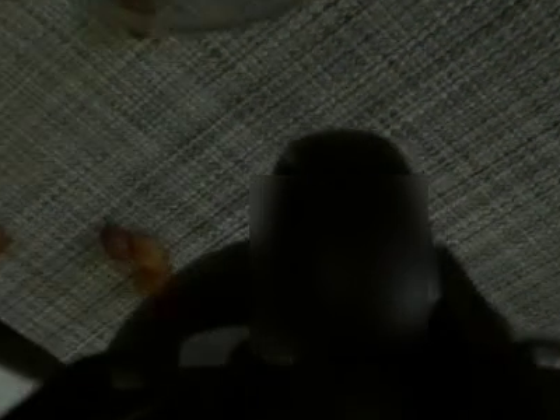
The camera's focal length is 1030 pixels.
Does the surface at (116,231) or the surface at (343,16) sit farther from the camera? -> surface at (116,231)
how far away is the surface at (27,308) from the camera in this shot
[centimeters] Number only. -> 37.0
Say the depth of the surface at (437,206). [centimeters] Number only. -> 34.7
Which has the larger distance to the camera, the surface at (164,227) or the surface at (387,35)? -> surface at (164,227)
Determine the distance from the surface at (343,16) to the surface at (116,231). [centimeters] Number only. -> 10.9
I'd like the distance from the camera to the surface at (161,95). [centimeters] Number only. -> 31.1
